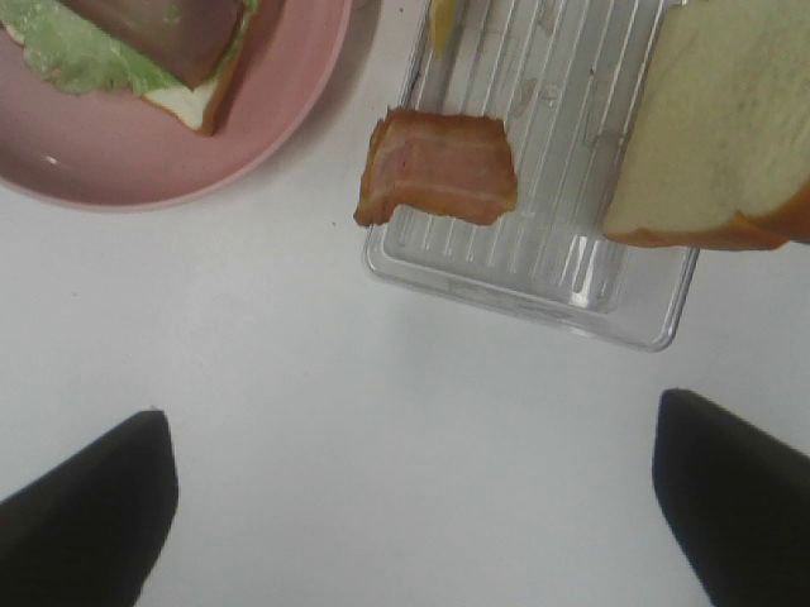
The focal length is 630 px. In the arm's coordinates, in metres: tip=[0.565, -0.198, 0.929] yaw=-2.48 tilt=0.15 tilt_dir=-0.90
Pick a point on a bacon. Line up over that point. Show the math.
Bacon: at (439, 165)
Where the gripper would land: (396, 262)
Gap right in the picture ≈ 0.019 m
Gap up in the picture ≈ 0.047 m
Picture right, in the arm's axes = (cos(yaw), sin(yaw)) = (cos(-2.48), sin(-2.48)) = (-0.789, -0.614)
Picture up, in the arm's axes = (-sin(yaw), cos(yaw)) = (0.614, -0.789)
Move = gap right × picture right + gap up × picture up = 0.019 × (-0.789, -0.614) + 0.047 × (0.614, -0.789) = (0.014, -0.049) m
New position = tip + move = (0.565, -0.198) + (0.014, -0.049) = (0.579, -0.247) m
Length of the move = √(0.014² + (-0.049)²) = 0.051 m
Lined up before moving (within 0.02 m)? 0.051 ≥ 0.02, so no
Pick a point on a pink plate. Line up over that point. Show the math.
Pink plate: at (99, 151)
Where the gripper would land: (396, 262)
Gap right in the picture ≈ -0.137 m
Gap up in the picture ≈ 0.051 m
Picture right, in the arm's axes = (cos(yaw), sin(yaw)) = (cos(-2.48), sin(-2.48)) = (-0.789, -0.614)
Picture up, in the arm's axes = (-sin(yaw), cos(yaw)) = (0.614, -0.789)
Move = gap right × picture right + gap up × picture up = -0.137 × (-0.789, -0.614) + 0.051 × (0.614, -0.789) = (0.139, 0.044) m
New position = tip + move = (0.565, -0.198) + (0.139, 0.044) = (0.704, -0.154) m
Length of the move = √(0.139² + 0.044²) = 0.146 m
Lined up before moving (within 0.02 m)? 0.146 ≥ 0.02, so no
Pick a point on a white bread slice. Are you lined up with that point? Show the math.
White bread slice: at (715, 170)
Where the gripper would land: (396, 262)
Gap right in the picture ≈ 0.109 m
Gap up in the picture ≈ 0.048 m
Picture right, in the arm's axes = (cos(yaw), sin(yaw)) = (cos(-2.48), sin(-2.48)) = (-0.789, -0.614)
Picture up, in the arm's axes = (-sin(yaw), cos(yaw)) = (0.614, -0.789)
Move = gap right × picture right + gap up × picture up = 0.109 × (-0.789, -0.614) + 0.048 × (0.614, -0.789) = (-0.057, -0.105) m
New position = tip + move = (0.565, -0.198) + (-0.057, -0.105) = (0.508, -0.303) m
Length of the move = √((-0.057)² + (-0.105)²) = 0.119 m
Lined up (within 0.02 m)? 0.119 ≥ 0.02, so no
